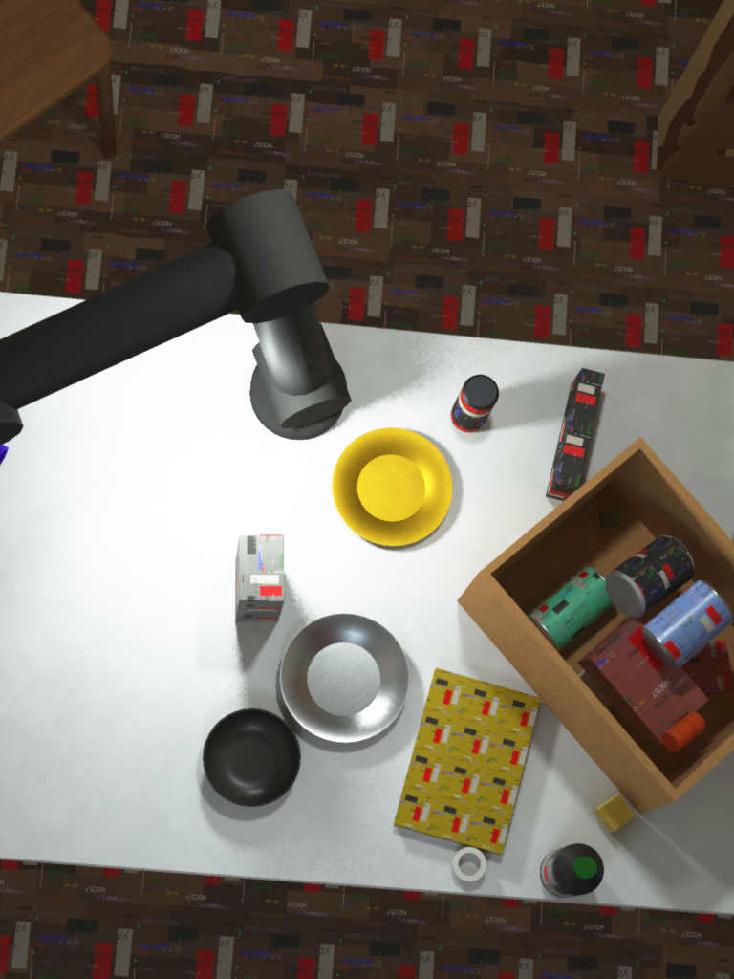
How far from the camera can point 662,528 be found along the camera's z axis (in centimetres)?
300.9

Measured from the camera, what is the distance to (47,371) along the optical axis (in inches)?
93.74

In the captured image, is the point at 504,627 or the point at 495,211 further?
the point at 495,211

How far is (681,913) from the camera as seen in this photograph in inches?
152.12

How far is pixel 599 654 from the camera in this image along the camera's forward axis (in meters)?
2.864

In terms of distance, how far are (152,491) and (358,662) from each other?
387 mm

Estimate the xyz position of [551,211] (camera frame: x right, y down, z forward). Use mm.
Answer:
(369, -554, 4155)

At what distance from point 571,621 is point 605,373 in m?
0.401

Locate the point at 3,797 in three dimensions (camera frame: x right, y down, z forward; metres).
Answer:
(-0.506, 0.429, 2.898)

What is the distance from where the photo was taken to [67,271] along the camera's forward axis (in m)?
4.036

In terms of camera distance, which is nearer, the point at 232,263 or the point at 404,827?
the point at 232,263

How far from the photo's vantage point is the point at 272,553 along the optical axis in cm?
283.5

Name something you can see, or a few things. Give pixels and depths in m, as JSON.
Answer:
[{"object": "can", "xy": [650, 576], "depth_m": 2.853}, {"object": "plate", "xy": [344, 678], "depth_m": 2.975}]

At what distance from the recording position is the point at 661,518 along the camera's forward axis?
9.793 ft

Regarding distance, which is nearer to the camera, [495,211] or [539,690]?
[539,690]

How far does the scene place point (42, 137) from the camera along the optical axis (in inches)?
161.14

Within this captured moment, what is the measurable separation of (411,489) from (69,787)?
65.2 cm

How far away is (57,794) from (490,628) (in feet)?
2.137
